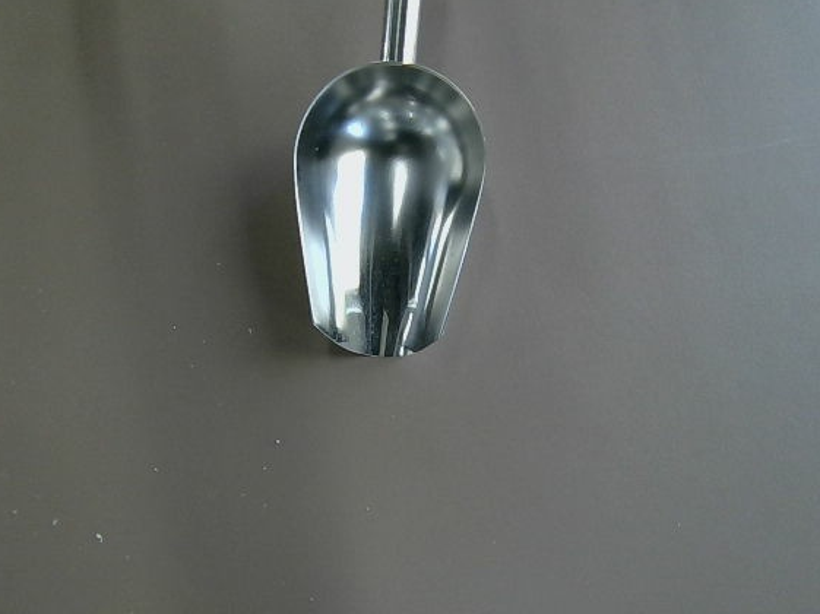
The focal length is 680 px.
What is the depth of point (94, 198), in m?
0.390
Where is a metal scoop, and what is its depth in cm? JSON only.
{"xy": [390, 139], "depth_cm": 35.3}
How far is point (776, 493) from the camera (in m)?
0.354
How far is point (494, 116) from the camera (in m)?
0.379
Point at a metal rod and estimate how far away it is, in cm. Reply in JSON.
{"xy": [404, 48], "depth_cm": 33.7}
